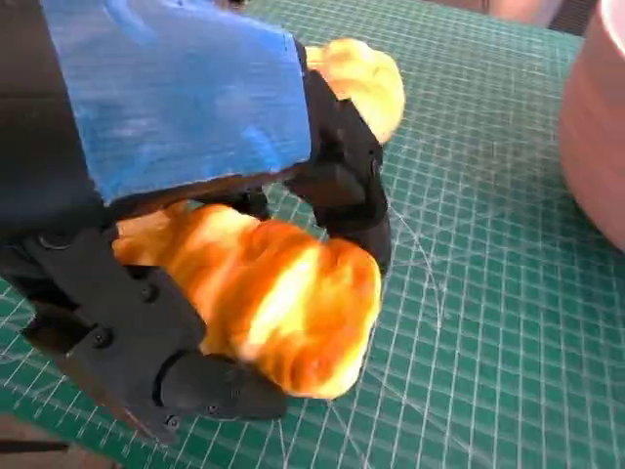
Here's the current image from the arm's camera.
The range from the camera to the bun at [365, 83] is 8.1in.
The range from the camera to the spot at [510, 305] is 7.4in.
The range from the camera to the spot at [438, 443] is 5.9in.
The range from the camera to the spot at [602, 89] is 6.3in.
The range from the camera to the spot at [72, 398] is 5.9in.
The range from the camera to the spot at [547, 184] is 9.4in.
